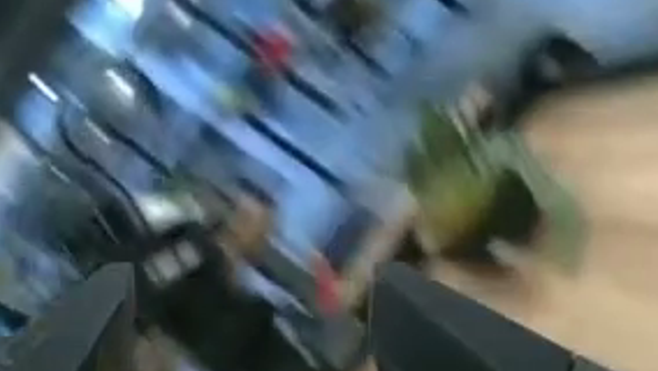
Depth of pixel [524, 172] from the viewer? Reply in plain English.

From the look of it, pixel [524, 172] is 62 centimetres from the camera.

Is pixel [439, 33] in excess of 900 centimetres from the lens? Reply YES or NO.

NO

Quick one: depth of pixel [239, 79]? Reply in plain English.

Pixel [239, 79] is at a depth of 389 centimetres.

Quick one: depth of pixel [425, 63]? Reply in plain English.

Pixel [425, 63] lies at roughly 407 centimetres from the camera.

